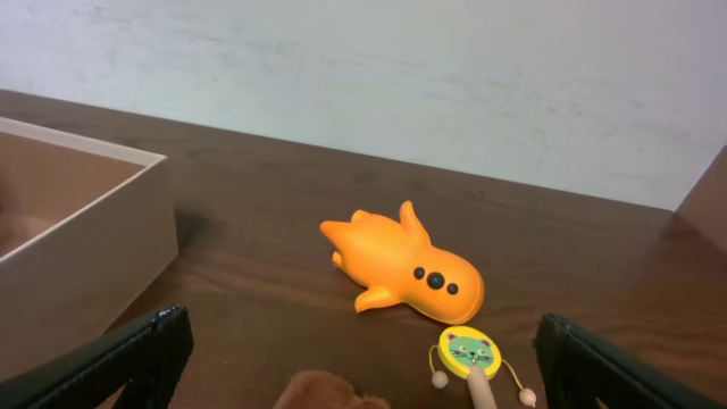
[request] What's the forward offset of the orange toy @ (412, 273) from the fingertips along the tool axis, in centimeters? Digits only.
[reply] 18.0
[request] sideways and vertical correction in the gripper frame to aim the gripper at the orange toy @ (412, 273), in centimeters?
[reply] 4.2 to the right and 10.7 down
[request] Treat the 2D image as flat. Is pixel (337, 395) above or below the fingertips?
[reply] below
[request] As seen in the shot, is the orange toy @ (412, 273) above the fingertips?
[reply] yes
